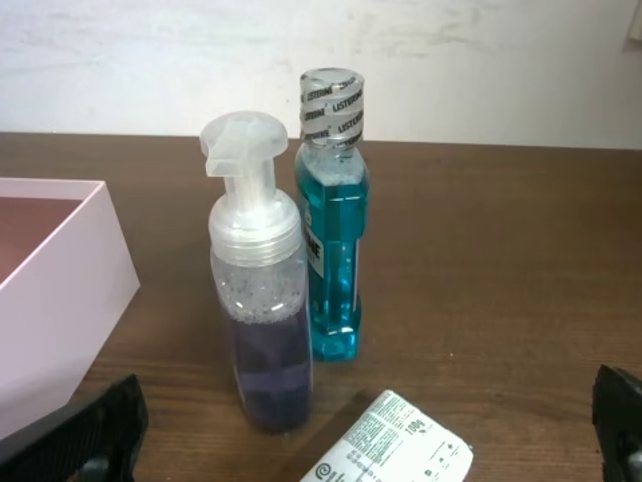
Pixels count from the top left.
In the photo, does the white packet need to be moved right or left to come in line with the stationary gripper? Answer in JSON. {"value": "left"}
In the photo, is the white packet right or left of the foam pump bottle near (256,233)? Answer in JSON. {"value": "right"}
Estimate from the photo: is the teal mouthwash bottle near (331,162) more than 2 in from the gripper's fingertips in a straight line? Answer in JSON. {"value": true}
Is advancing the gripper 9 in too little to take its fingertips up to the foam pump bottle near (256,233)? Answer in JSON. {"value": false}
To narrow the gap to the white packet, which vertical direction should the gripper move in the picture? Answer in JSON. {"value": "down"}
